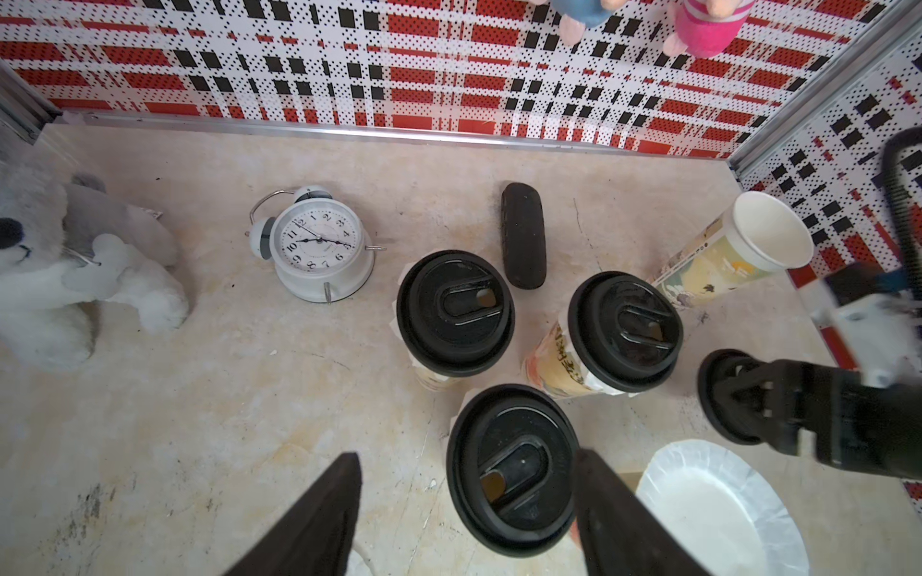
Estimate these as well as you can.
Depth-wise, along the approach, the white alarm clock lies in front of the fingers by 29.8 cm.
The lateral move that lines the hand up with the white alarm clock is 17.9 cm left.
